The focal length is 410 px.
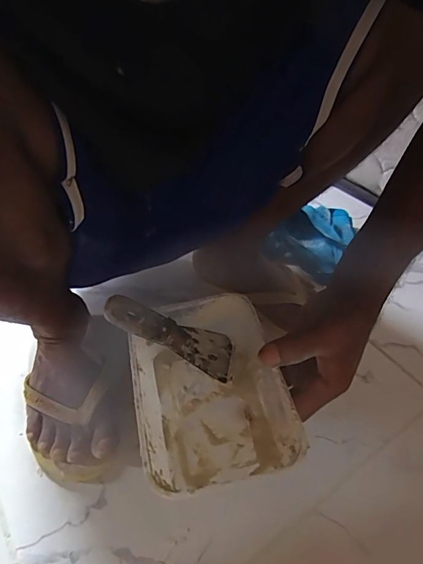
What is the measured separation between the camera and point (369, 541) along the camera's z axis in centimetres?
40.6

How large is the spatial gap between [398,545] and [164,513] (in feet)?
0.776

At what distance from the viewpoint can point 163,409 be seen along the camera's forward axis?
1.208 ft

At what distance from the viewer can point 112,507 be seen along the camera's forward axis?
424 millimetres

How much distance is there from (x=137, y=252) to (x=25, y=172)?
0.261 m

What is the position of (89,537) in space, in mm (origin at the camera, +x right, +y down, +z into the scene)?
(-122, 255, 405)

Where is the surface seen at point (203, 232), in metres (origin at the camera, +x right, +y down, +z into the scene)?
(-0.010, -0.063, 0.510)

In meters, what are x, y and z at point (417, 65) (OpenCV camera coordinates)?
(0.183, -0.191, 0.360)

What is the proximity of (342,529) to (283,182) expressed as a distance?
0.364 m

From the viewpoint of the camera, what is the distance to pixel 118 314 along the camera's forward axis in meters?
0.349

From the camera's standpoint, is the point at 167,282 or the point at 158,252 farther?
the point at 167,282

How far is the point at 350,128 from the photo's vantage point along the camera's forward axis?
401mm

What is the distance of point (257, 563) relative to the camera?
0.390 m

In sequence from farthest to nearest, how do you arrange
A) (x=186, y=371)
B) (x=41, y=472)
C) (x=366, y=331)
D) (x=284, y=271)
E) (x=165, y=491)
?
(x=284, y=271) → (x=41, y=472) → (x=186, y=371) → (x=366, y=331) → (x=165, y=491)

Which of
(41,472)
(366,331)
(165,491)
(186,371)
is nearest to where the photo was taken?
(165,491)

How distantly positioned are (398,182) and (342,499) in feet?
1.083

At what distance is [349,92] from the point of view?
36.8cm

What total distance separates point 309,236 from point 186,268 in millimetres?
241

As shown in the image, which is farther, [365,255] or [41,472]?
[41,472]

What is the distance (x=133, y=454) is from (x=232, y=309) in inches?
8.27

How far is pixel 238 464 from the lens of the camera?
33.2cm

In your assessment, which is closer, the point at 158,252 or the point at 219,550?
the point at 219,550

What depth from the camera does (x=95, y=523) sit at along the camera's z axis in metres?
0.415
